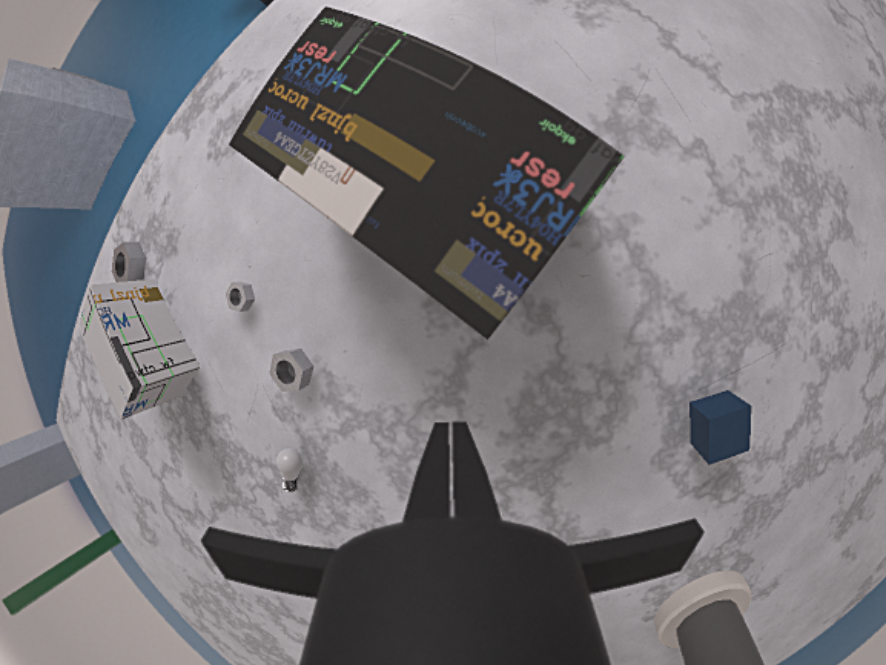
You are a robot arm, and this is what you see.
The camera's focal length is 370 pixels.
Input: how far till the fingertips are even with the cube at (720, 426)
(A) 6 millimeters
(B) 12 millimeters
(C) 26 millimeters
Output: (C)
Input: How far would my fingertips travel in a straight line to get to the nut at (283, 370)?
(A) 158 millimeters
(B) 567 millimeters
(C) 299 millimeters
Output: (A)
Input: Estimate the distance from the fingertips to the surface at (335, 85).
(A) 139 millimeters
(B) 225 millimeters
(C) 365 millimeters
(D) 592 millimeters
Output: (A)
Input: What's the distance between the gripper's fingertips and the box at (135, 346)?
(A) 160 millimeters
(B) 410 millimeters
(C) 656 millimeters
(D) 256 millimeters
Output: (D)
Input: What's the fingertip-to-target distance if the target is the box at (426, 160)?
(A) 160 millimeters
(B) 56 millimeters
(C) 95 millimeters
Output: (C)
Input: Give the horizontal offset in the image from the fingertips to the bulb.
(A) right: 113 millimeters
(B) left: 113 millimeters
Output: (B)
